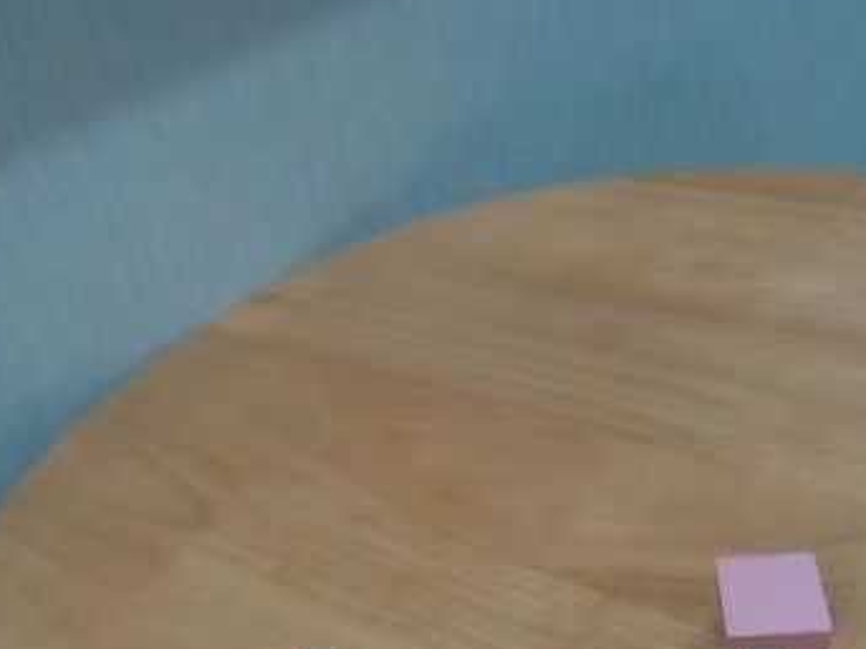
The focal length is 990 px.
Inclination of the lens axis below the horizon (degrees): 35
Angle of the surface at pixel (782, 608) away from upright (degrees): 89
